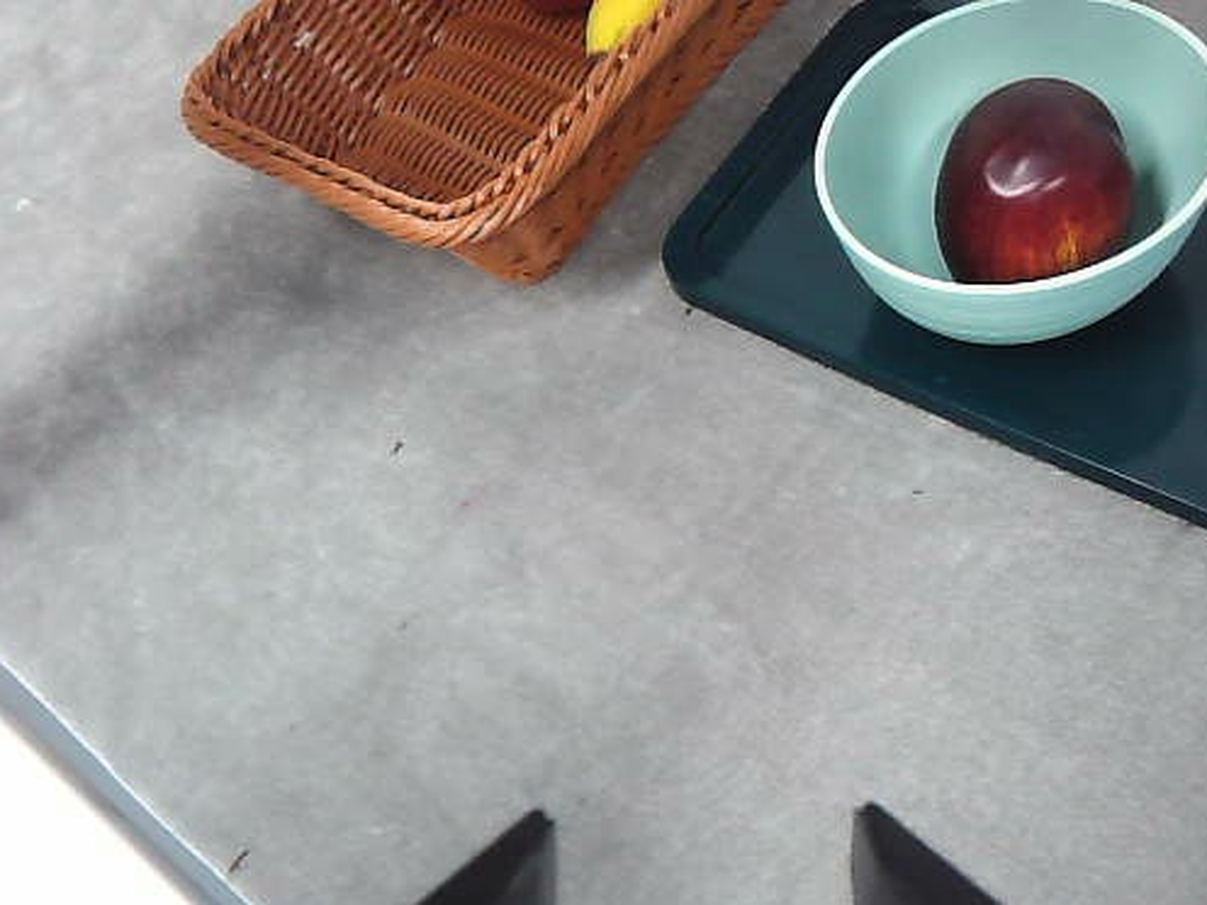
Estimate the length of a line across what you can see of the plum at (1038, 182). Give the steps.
Physical size ≈ 5.5 cm
Edges: (940, 182), (1132, 182)
Size in pixels = 1132 - 940 = 192 px
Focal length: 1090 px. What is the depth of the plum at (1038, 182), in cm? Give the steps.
Distance from the camera = focal length × physical size / size in pixels = 1090 × 5.5 / 192 = 31.2 cm
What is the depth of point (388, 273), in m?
0.46
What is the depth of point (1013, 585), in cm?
33.0
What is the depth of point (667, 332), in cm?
40.9
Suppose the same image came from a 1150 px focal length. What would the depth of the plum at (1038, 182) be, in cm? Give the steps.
Distance from the camera = focal length × physical size / size in pixels = 1150 × 5.5 / 192 = 32.9 cm
